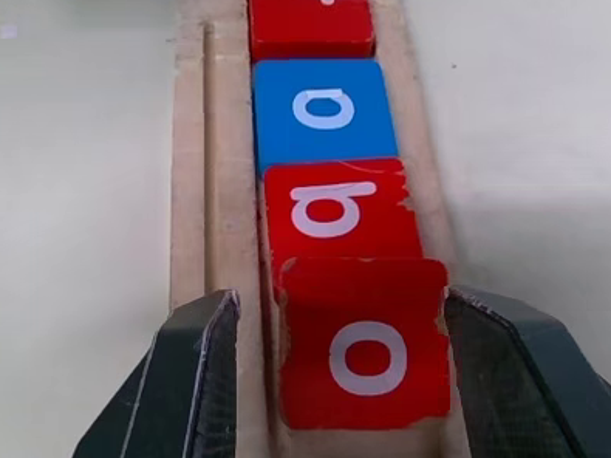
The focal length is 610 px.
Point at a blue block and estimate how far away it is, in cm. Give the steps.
Location: (322, 109)
Endpoints: (254, 118), (387, 100)
Span in the image = sqrt((387 - 254)**2 + (118 - 100)**2) = 134 px
Real span ~ 3.1 cm
Depth = focal length * real span / span in the image = 610 * 3.1 / 134 = 14.1 cm
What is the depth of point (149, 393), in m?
0.07
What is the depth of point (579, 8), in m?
0.18
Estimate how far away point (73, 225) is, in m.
0.13
